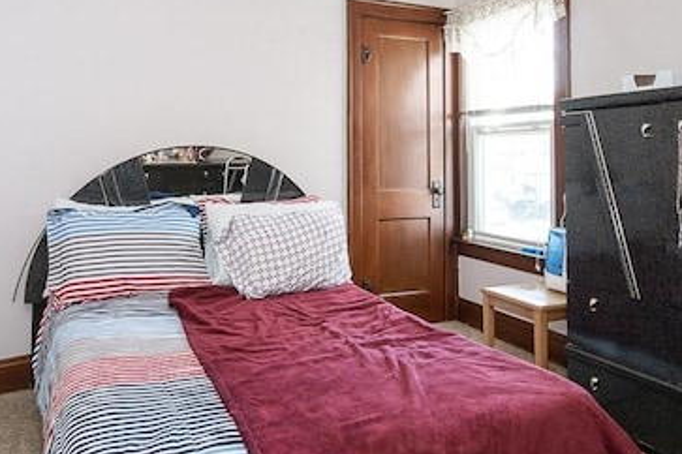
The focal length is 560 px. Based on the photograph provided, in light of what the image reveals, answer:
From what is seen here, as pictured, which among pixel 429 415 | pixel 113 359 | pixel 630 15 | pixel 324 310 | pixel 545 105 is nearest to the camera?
pixel 429 415

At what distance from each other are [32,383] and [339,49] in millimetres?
2607

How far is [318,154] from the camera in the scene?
3584 millimetres

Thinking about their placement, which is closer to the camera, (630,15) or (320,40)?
(630,15)

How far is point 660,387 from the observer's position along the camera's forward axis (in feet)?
7.14

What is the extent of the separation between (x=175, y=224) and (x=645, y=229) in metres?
2.01

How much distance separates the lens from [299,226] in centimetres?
261

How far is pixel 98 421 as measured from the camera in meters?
1.37

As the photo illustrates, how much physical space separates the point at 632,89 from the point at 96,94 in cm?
261

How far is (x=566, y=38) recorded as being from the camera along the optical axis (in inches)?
121

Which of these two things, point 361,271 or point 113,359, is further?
point 361,271

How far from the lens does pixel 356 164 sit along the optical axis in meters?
3.66

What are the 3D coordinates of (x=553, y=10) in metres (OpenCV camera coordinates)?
(1.17, -1.20, 3.06)

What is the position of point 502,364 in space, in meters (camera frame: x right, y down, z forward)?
(0.48, 0.41, 1.72)

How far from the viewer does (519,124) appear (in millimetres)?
3523

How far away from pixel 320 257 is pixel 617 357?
1305 mm

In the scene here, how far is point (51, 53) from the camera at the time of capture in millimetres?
2824

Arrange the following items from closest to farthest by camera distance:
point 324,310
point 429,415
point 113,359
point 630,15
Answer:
point 429,415
point 113,359
point 324,310
point 630,15

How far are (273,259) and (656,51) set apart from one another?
2027 millimetres

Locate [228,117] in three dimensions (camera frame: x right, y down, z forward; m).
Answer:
(-0.68, -0.66, 3.30)

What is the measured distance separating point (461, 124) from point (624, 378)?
2.14m

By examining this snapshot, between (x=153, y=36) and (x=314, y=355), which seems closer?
(x=314, y=355)

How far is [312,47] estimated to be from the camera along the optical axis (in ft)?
11.5
